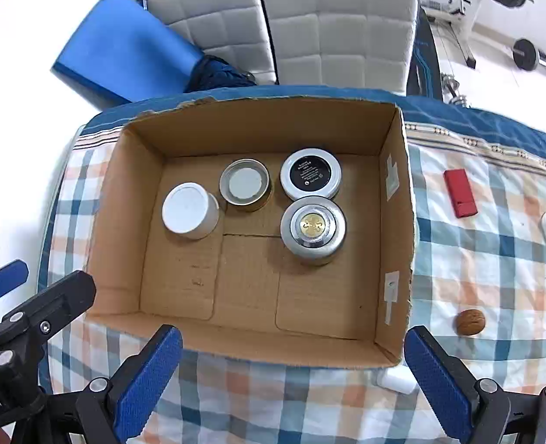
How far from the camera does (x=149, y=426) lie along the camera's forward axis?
294mm

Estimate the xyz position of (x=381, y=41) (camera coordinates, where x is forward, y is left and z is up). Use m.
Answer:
(0.564, -0.278, 0.500)

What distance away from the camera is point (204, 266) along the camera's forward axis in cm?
34.2

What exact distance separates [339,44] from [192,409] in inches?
34.08

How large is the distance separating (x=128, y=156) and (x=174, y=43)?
61.3cm

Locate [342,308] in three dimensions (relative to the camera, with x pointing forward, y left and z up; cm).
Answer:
(29.6, -8.2, -10.1)

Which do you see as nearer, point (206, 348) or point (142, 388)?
point (142, 388)

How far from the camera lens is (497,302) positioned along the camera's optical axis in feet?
0.831

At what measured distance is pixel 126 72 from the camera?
1.906ft

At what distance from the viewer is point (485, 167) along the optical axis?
30.0 centimetres

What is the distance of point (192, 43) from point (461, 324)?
40.53 inches

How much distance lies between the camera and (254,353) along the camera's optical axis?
0.684 ft

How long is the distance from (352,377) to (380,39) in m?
0.766

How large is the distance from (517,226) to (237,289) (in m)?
0.414

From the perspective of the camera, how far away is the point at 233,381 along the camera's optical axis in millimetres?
292

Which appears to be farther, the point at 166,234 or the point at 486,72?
the point at 486,72

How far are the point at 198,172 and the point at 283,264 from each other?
185 mm

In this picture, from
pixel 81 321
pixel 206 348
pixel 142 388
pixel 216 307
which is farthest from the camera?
pixel 81 321

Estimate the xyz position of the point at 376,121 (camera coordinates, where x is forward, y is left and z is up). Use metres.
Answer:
(0.273, -0.113, 0.116)

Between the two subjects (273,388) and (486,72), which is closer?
(273,388)

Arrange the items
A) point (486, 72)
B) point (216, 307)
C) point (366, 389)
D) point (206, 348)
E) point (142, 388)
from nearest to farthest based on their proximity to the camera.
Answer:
1. point (142, 388)
2. point (206, 348)
3. point (366, 389)
4. point (216, 307)
5. point (486, 72)

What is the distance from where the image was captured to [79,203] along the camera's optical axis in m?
0.425

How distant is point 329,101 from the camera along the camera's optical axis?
0.258 m
